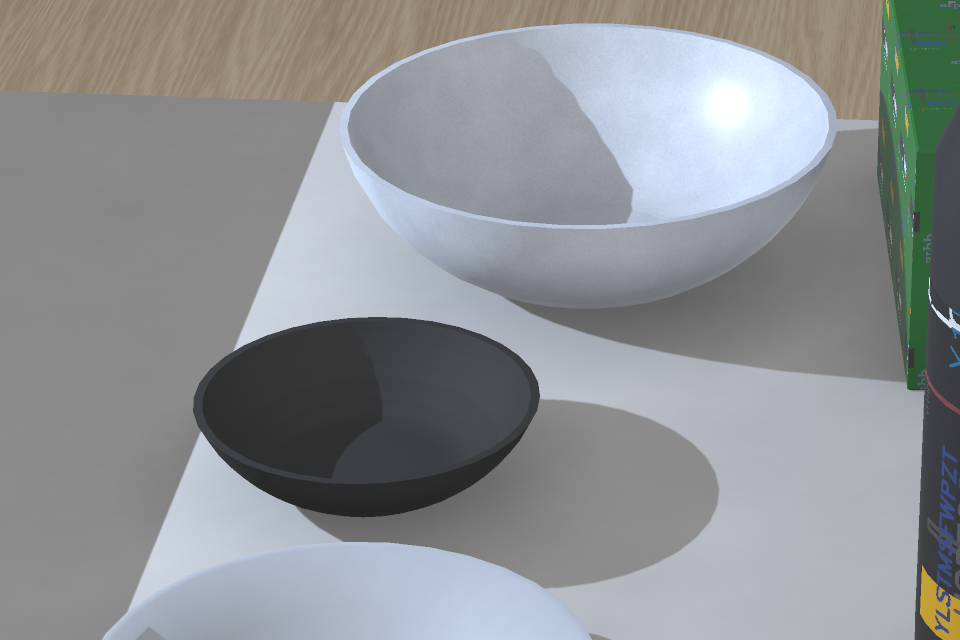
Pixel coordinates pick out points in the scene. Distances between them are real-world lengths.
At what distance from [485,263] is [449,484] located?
0.131 meters

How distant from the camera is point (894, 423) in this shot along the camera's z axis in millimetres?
1200

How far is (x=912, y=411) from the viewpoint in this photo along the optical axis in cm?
120.7

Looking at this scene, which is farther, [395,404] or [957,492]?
[395,404]

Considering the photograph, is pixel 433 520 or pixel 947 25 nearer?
pixel 433 520

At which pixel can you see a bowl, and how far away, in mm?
[588,158], 1362 mm

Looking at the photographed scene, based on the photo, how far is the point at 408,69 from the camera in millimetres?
1340

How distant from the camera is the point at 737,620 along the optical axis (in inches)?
43.01

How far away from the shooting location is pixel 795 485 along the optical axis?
1.165 meters

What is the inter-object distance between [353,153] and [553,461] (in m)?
0.153

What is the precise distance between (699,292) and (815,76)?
1.923m

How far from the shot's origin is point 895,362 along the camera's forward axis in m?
1.238

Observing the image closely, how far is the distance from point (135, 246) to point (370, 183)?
0.122 m

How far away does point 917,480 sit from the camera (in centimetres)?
116.6

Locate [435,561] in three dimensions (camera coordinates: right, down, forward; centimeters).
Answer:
(-1.4, 7.4, 108.9)

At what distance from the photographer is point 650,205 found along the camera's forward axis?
1.343 meters

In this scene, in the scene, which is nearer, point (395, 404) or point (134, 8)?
point (395, 404)

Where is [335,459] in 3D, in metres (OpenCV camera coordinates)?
(-0.048, 0.046, 1.178)
